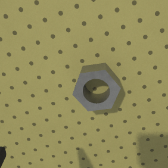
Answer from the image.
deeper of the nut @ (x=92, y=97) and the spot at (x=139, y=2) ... the nut @ (x=92, y=97)
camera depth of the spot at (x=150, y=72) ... 21 centimeters
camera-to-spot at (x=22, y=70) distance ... 22 centimeters
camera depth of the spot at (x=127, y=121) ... 23 centimeters
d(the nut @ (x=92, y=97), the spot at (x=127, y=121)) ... 5 centimeters
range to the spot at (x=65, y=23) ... 20 centimeters
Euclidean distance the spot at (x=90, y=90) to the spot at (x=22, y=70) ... 7 centimeters
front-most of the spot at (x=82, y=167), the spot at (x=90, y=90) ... the spot at (x=90, y=90)
